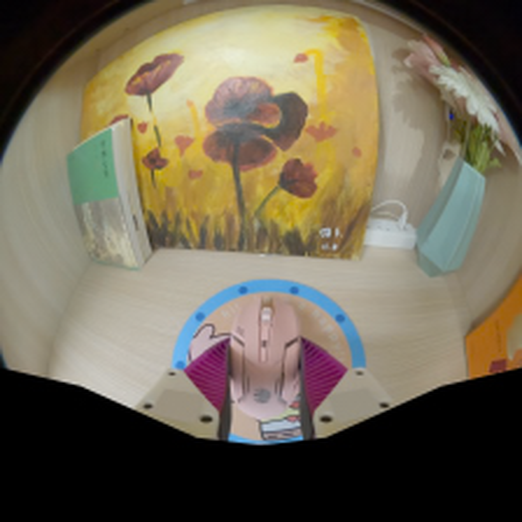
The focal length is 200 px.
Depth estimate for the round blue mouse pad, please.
0.223 m
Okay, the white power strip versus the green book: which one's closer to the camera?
the green book
